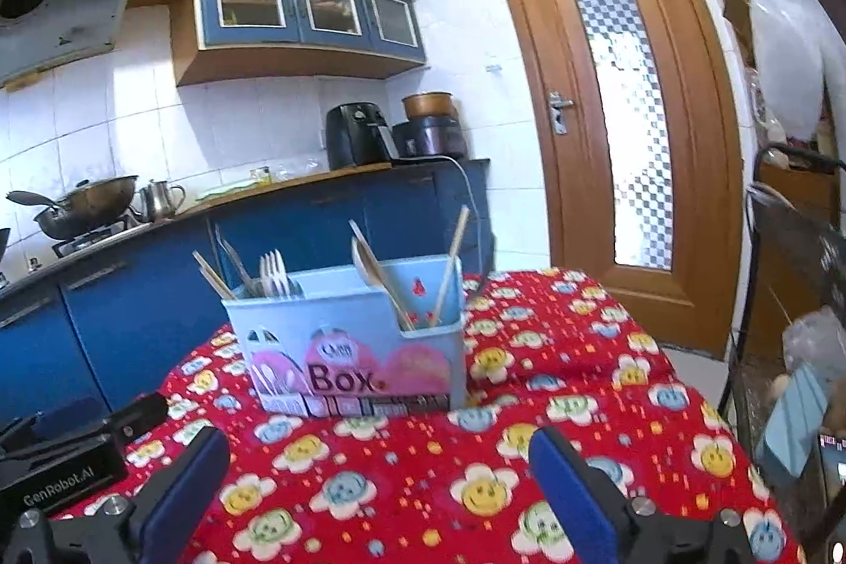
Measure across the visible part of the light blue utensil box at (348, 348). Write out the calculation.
True span ~ 12.7 cm
Edge pixels: (340, 266), (356, 416)
Span in the image = sqrt((356 - 340)**2 + (416 - 266)**2) = 151 px
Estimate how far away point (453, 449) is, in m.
0.231
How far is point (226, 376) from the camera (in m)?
0.396
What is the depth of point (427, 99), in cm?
132.7
